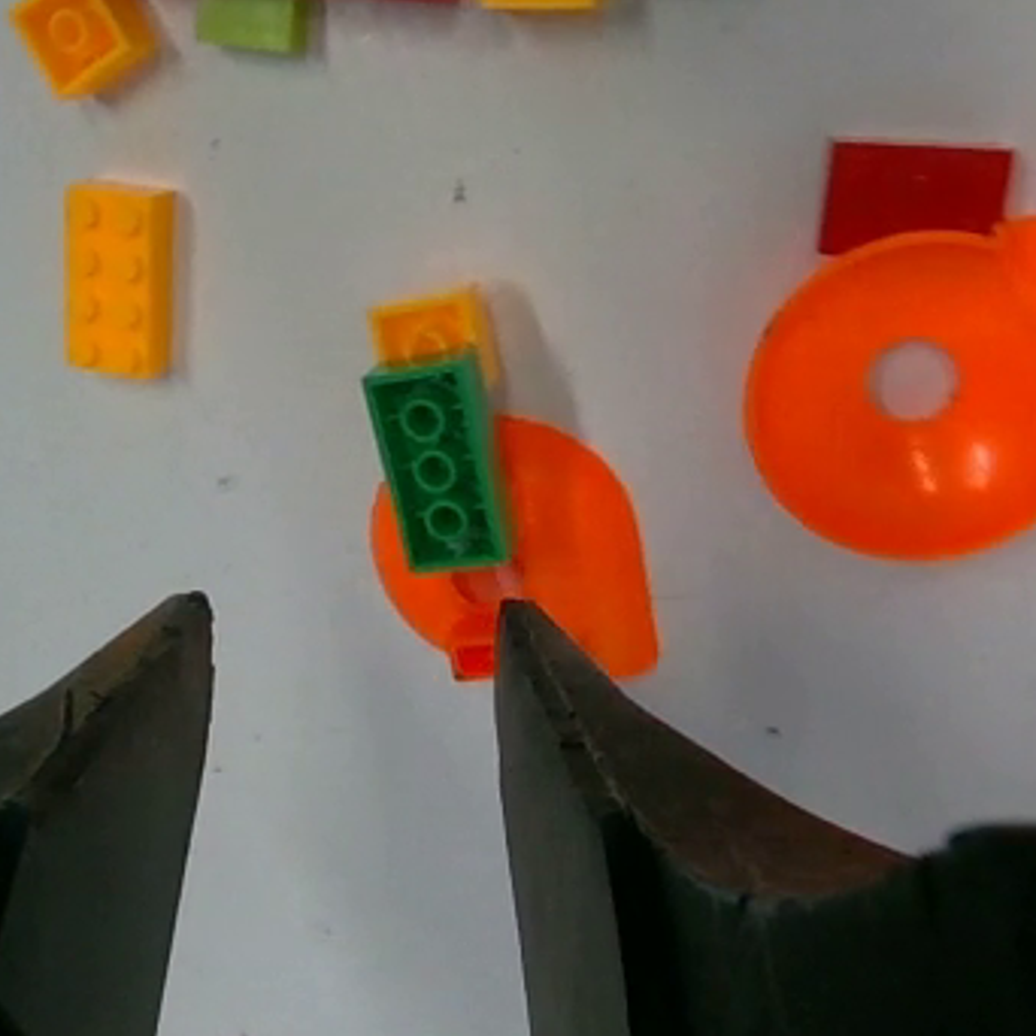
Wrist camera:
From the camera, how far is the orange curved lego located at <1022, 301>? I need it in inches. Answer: 6.3 inches
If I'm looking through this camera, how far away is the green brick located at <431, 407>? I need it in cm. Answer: 17.5 centimeters
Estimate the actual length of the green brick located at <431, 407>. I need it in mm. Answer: 32 millimeters
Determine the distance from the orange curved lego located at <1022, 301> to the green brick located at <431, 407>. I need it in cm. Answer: 8.2 centimeters
